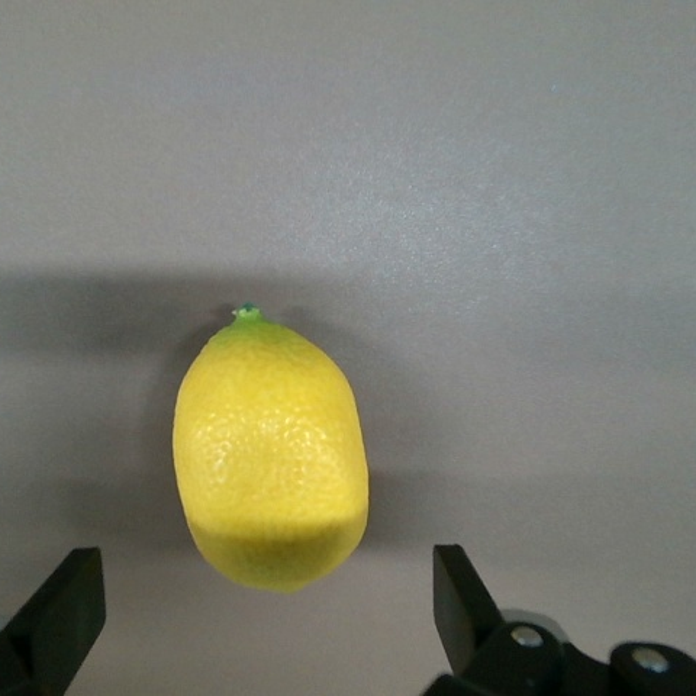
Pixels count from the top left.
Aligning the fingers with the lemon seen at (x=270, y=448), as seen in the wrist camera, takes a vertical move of 3.3 cm up.
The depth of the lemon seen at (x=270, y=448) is 15.7 cm.
